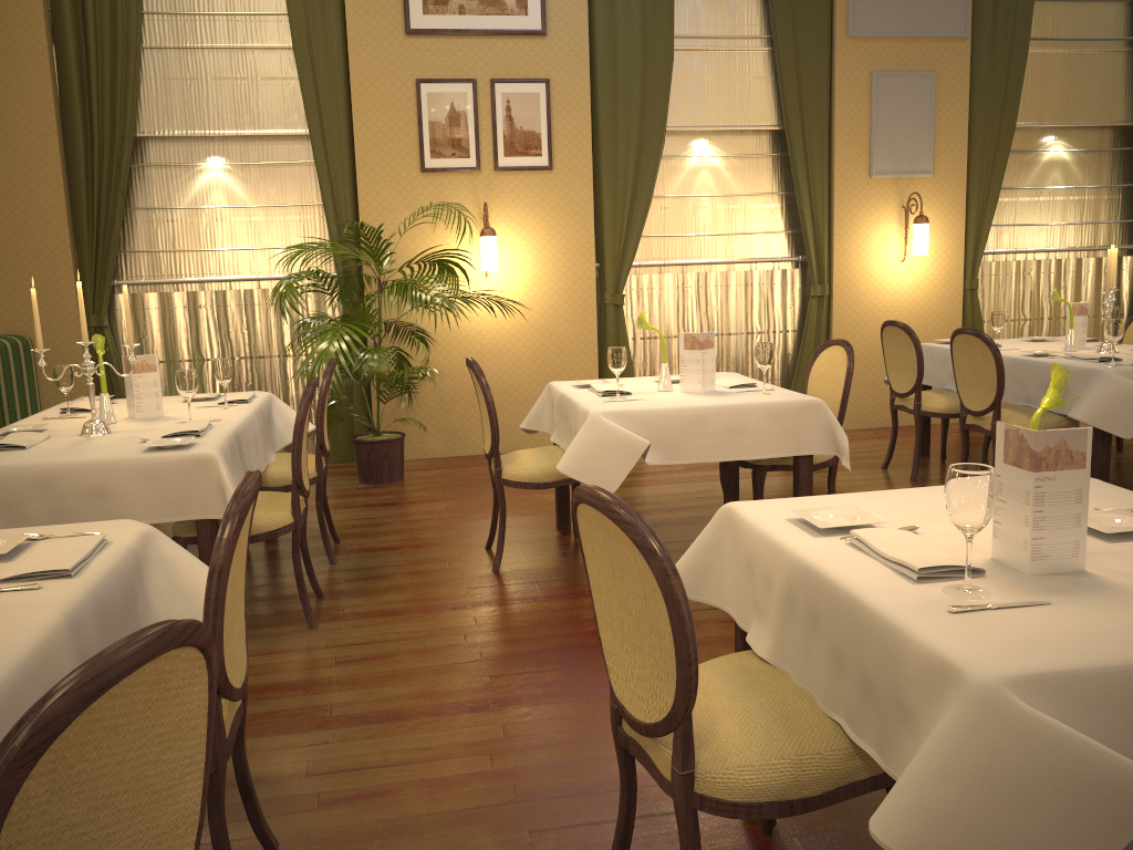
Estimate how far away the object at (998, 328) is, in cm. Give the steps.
Opposite edges: (998, 310), (998, 345)
Real size: about 21.5 cm
Size in the image = 345 - 310 = 35 px
Focal length: about 980 px
Depth = focal length * real size / size in the image = 980 * 21.5 / 35 = 602.0 cm
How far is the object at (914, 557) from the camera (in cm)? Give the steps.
Opposite edges: (861, 528), (961, 578)
Real size: about 22.3 cm
Size in the image = sqrt((961 - 861)^2 + (578 - 528)^2) = 112 px
Depth = focal length * real size / size in the image = 980 * 22.3 / 112 = 195.1 cm
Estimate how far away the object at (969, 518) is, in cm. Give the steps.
Opposite edges: (971, 463), (963, 601)
Real size: about 24.5 cm
Size in the image = sqrt((971 - 963)^2 + (601 - 463)^2) = 138 px
Depth = focal length * real size / size in the image = 980 * 24.5 / 138 = 174.0 cm
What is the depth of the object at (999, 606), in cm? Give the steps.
Opposite edges: (948, 609), (1050, 603)
Real size: about 17.4 cm
Size in the image = sqrt((1050 - 948)^2 + (609 - 603)^2) = 102 px
Depth = focal length * real size / size in the image = 980 * 17.4 / 102 = 167.2 cm
